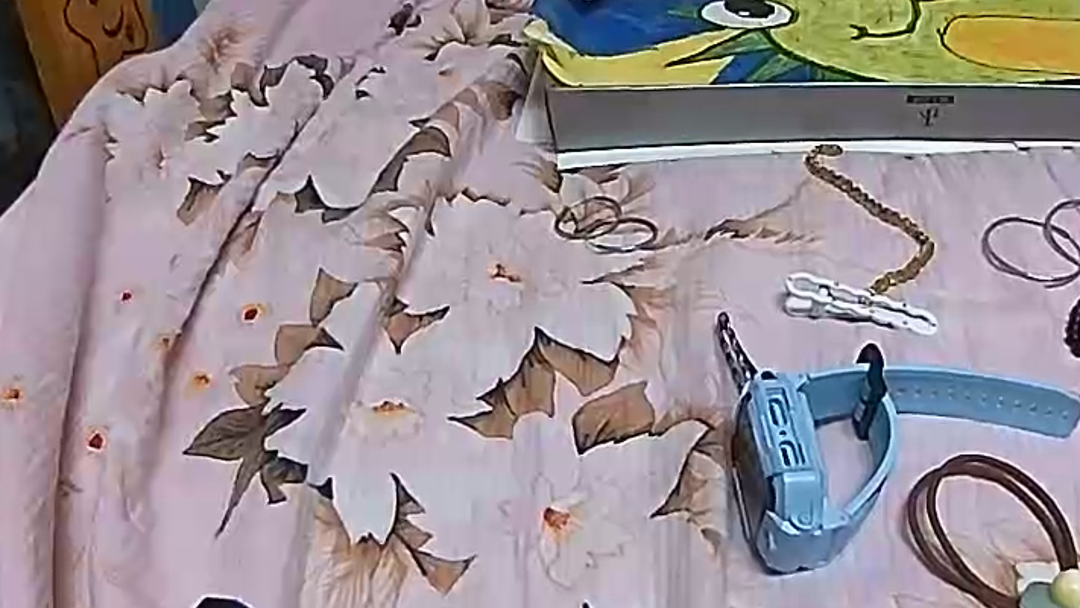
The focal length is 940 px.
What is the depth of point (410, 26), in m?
0.550
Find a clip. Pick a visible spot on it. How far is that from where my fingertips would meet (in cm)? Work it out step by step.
Where the fingertips would meet: at (664, 584), depth: about 13.1 cm
Clip: at (811, 294), depth: about 34.4 cm
Ahead = object depth - fingertip depth = 34.4 - 13.1 = 21.3 cm
Right of the fingertips: about 5.4 cm
Down from the fingertips: about -5.2 cm
Distance = sqrt(ahead^2 + right^2 + down^2) = sqrt(21.3^2 + 5.4^2 + (-5.2)^2) = 22.6 cm
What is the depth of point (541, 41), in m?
0.436
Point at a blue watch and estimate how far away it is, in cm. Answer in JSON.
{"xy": [795, 520], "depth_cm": 24.4}
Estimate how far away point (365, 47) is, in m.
0.521
